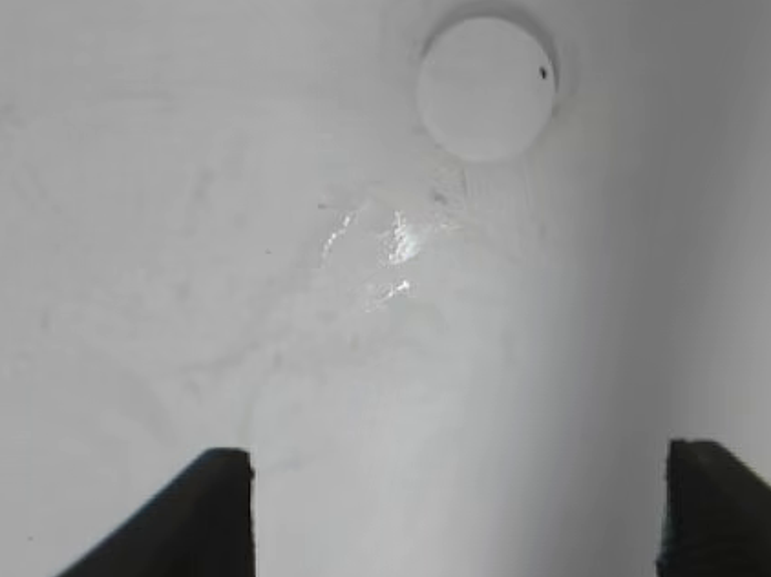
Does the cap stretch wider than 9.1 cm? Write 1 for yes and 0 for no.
0
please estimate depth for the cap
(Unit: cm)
around 25.3 cm
